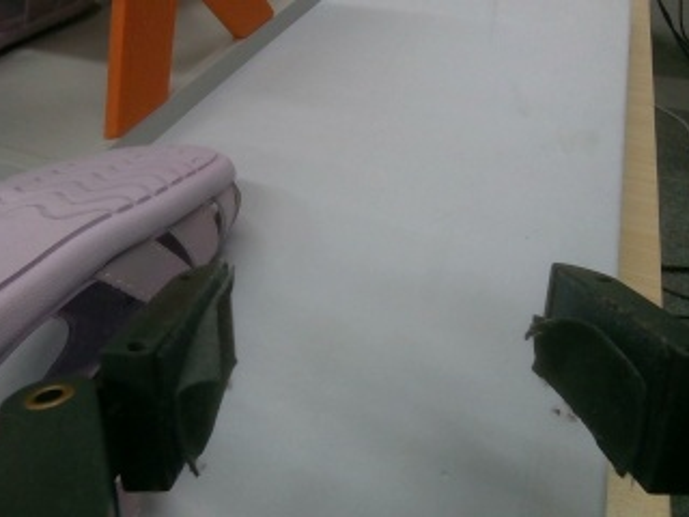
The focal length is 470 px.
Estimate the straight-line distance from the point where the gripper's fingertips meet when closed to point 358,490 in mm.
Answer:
55

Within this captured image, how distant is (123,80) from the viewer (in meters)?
0.20

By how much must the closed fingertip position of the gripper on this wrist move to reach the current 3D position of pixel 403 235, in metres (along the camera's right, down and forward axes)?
(0.014, -0.015, 0.068)

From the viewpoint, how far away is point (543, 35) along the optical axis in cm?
28.4

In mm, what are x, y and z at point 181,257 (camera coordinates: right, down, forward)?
(-47, 0, 135)

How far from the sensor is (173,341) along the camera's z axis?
0.230 feet

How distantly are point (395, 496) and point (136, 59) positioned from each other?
0.20m

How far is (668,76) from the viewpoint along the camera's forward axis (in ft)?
5.45

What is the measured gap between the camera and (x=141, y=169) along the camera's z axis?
0.14m

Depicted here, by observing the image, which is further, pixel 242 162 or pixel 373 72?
pixel 373 72

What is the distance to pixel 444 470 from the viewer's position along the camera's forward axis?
0.12m

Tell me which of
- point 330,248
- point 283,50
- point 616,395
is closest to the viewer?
point 616,395

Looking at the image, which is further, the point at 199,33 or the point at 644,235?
the point at 199,33

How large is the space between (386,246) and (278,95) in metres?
0.12

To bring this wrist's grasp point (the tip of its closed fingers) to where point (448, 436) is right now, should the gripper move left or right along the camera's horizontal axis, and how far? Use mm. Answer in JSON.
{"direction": "right", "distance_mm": 20}

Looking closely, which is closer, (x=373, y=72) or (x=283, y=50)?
(x=373, y=72)

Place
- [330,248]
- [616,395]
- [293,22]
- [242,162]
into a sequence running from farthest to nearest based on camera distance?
1. [293,22]
2. [242,162]
3. [330,248]
4. [616,395]

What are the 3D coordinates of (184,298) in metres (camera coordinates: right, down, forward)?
(-0.028, 0.007, 0.082)

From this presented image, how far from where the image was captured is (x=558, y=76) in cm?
25.2

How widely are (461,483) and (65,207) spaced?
0.410ft

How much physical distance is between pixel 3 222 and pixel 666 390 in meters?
0.14

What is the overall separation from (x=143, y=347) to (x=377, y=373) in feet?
0.29

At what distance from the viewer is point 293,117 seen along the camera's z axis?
23.8 centimetres

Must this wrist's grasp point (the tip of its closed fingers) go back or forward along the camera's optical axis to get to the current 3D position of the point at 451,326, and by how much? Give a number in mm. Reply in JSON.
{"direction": "forward", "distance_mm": 41}

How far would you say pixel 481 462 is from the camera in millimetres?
125

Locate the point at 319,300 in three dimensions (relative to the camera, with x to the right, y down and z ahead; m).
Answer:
(-0.009, 0.015, 0.163)

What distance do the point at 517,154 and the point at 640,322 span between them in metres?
0.15
